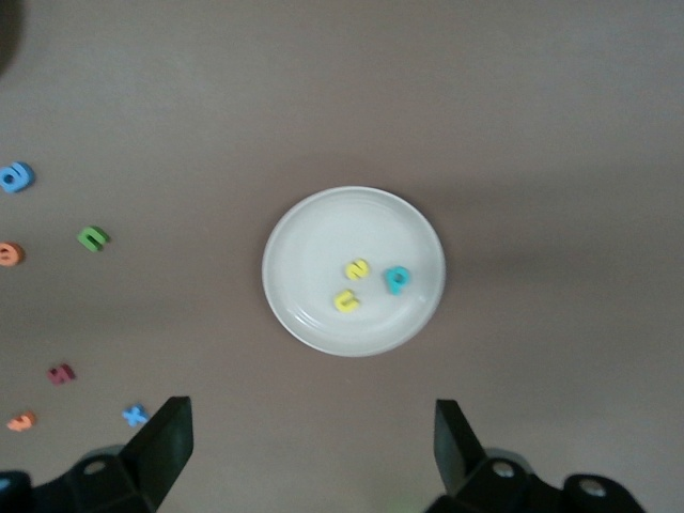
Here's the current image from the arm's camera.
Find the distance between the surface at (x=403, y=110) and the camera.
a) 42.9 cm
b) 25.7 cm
a)
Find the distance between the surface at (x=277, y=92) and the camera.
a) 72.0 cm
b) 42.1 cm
b)
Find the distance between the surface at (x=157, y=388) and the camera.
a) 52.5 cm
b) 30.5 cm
a)
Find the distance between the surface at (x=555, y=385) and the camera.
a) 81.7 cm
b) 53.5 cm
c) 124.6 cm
b)
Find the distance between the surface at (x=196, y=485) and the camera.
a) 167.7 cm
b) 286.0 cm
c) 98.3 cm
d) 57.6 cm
d)
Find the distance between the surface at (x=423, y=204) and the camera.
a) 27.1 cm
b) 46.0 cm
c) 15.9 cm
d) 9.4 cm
b)
